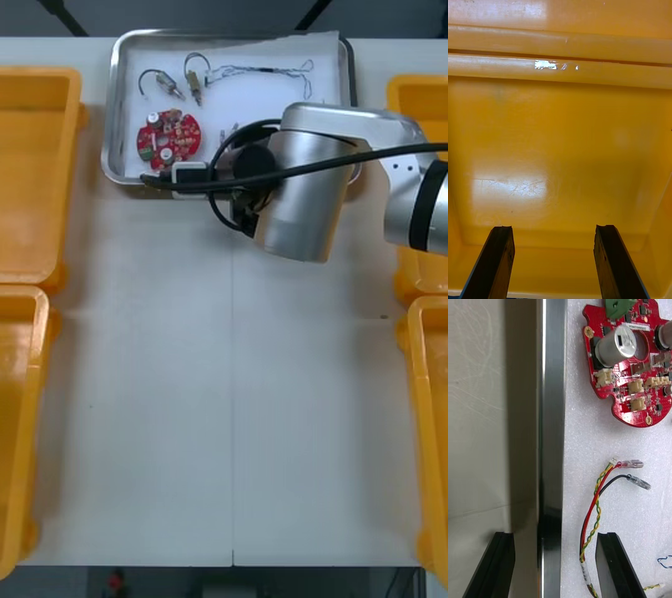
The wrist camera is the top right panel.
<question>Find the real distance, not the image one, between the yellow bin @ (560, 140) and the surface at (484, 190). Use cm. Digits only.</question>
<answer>13.1</answer>
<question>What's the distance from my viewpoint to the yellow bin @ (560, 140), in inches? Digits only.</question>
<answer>8.8</answer>
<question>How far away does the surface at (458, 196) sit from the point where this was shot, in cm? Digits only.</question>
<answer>26.1</answer>
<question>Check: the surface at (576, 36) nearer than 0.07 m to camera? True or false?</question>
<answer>False.</answer>
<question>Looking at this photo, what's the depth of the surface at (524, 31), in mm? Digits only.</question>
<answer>122</answer>
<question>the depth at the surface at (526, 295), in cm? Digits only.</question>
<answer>25.3</answer>
